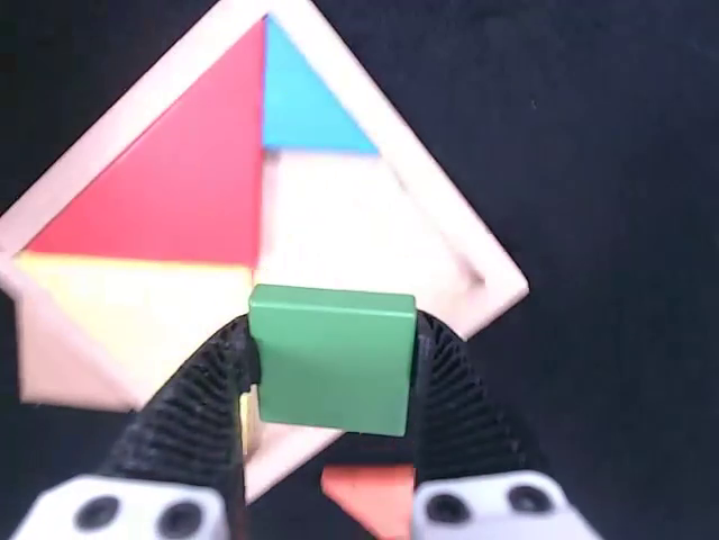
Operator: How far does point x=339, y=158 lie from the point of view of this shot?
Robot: About 16 cm.
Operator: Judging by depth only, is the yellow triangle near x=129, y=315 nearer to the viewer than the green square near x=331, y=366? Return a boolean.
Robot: False
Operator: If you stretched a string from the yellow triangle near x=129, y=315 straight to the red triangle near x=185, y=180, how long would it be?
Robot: About 5 cm.
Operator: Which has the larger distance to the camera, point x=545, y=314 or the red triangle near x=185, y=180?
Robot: Point x=545, y=314.
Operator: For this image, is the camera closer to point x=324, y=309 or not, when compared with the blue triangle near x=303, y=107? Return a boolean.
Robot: True
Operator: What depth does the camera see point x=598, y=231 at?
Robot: About 17 cm.
